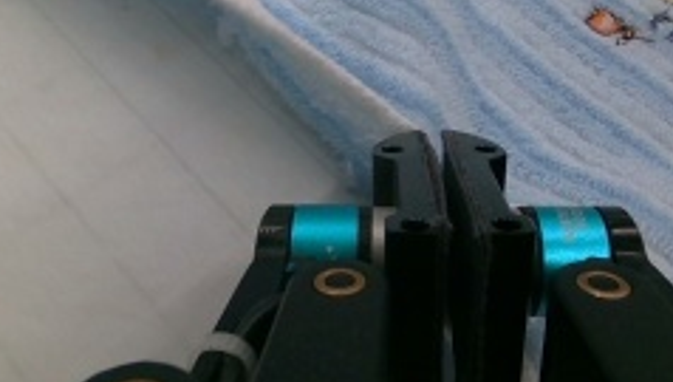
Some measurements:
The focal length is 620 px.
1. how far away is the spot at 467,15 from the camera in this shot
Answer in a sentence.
From the viewpoint of this photo, the spot at 467,15 is 14.6 cm away.
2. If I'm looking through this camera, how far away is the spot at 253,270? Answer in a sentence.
The spot at 253,270 is at a depth of 8.0 cm.
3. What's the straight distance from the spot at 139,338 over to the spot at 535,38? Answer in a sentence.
As the crow flies, the spot at 139,338 to the spot at 535,38 is 11.0 cm.
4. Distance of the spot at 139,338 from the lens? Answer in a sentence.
The distance from the camera to the spot at 139,338 comes out to 10.1 cm.
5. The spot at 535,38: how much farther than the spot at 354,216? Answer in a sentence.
The distance from the camera to the spot at 535,38 exceeds that to the spot at 354,216 by 6.3 cm.
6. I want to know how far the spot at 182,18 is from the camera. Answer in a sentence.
The range from the camera to the spot at 182,18 is 13.4 cm.
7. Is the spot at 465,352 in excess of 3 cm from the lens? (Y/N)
Y
